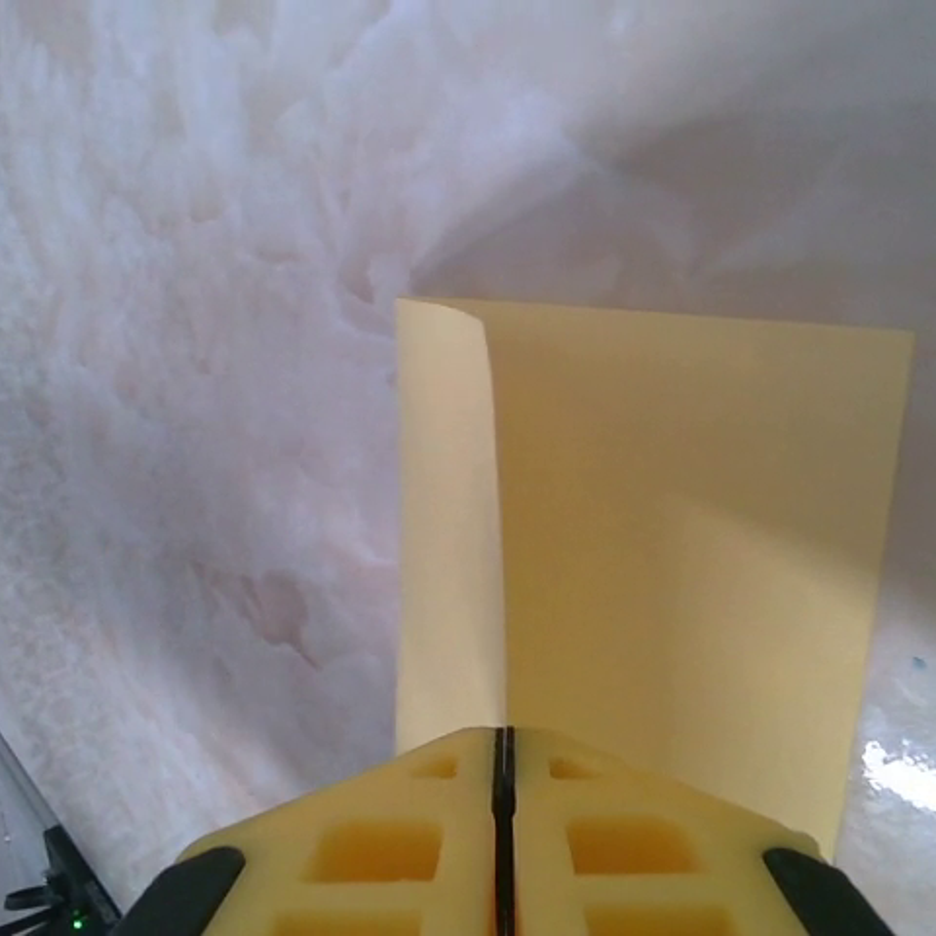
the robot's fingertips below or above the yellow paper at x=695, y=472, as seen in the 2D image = Below
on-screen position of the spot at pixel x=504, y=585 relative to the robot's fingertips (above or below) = Above
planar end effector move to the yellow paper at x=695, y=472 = Right: 3 centimetres / up: 2 centimetres
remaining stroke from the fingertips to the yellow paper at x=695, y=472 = 4 centimetres
